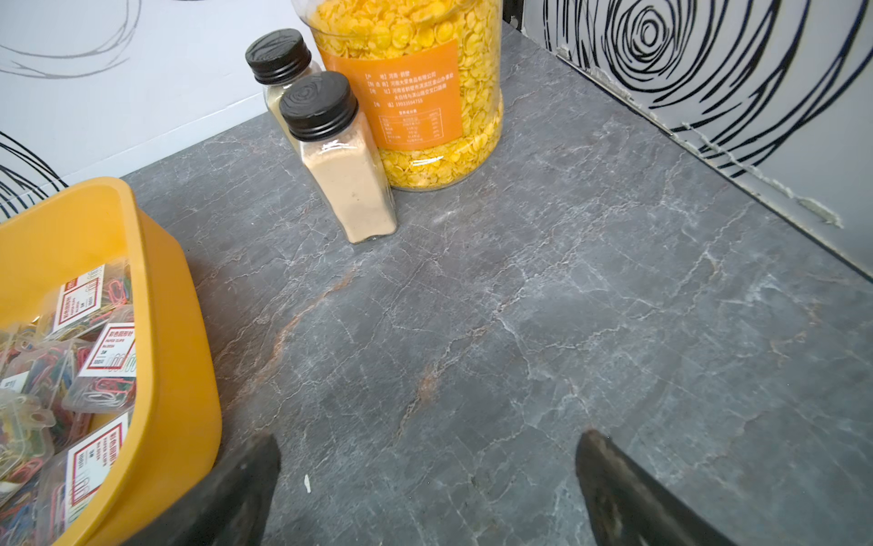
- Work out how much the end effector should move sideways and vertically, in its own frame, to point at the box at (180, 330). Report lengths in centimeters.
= 15.3 left / 2.6 down
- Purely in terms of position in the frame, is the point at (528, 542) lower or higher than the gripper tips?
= lower
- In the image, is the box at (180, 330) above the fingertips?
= yes
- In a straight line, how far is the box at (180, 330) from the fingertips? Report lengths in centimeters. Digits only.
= 17.9
